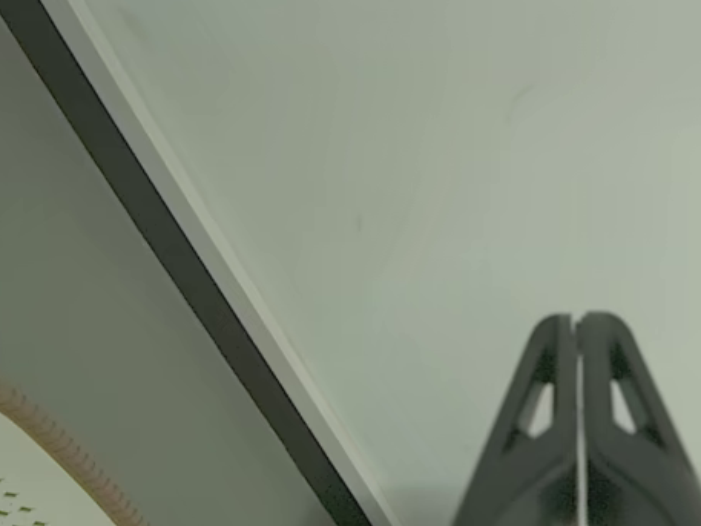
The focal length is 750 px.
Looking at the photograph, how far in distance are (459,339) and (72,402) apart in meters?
0.318

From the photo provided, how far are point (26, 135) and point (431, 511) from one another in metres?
0.541

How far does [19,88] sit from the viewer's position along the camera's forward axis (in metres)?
0.682

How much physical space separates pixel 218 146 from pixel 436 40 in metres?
0.217

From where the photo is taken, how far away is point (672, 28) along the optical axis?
49.5 cm

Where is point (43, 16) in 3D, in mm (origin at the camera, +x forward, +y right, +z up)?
(661, -230, 192)

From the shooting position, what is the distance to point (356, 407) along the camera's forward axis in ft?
2.630

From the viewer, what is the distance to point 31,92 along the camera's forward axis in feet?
2.262

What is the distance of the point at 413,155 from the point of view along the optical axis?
0.622 metres

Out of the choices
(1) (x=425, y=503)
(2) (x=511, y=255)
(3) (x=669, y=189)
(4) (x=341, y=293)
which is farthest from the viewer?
(1) (x=425, y=503)

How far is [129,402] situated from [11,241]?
161 mm

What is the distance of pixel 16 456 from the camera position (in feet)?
1.518

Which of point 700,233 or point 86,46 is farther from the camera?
point 86,46

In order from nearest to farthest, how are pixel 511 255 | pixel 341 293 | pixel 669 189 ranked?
pixel 669 189
pixel 511 255
pixel 341 293

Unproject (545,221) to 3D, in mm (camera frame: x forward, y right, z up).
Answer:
(610, 160, 35)

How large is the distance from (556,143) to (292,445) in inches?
17.91

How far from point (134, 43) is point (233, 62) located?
8.2 cm

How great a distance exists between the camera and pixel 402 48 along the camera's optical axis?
57.6 centimetres

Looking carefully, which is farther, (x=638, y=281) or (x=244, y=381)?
(x=244, y=381)

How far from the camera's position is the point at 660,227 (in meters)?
0.577

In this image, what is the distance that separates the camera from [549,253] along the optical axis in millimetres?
627

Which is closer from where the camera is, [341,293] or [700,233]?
[700,233]

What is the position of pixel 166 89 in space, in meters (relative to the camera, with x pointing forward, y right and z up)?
(0.670, -0.143, 0.141)
